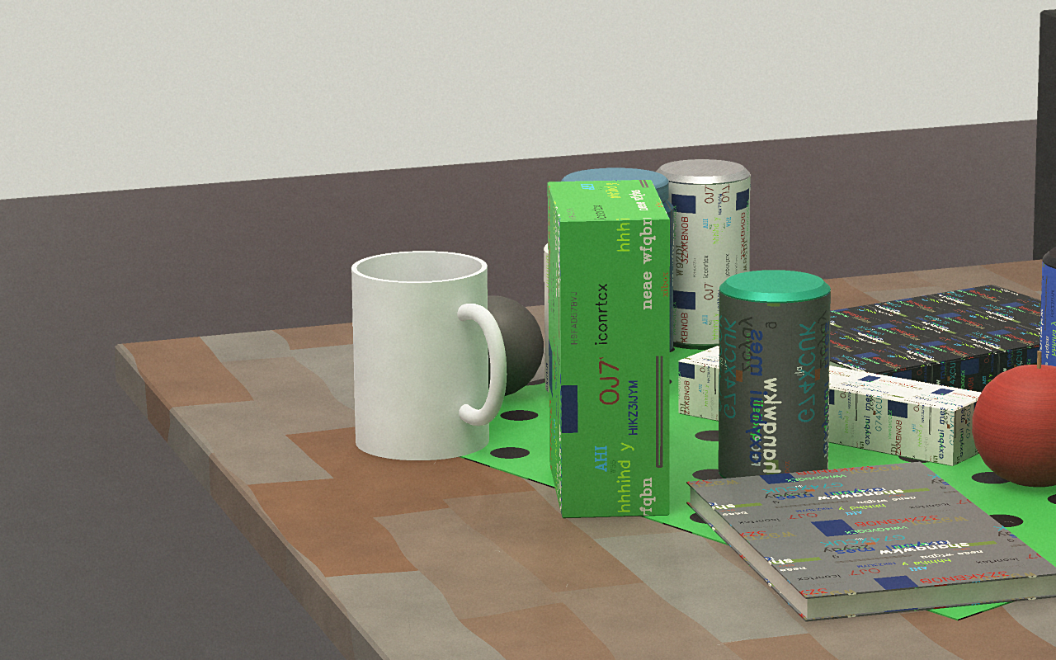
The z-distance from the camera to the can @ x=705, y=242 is 8 feet.
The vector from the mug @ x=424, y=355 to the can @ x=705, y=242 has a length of 1 foot.
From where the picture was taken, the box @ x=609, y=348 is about 6 feet away.
